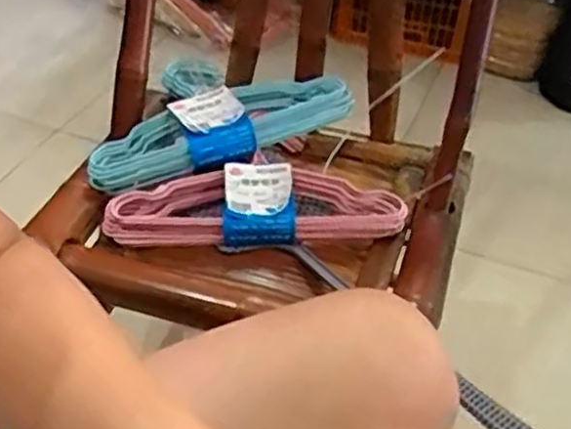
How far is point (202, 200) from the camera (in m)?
0.687
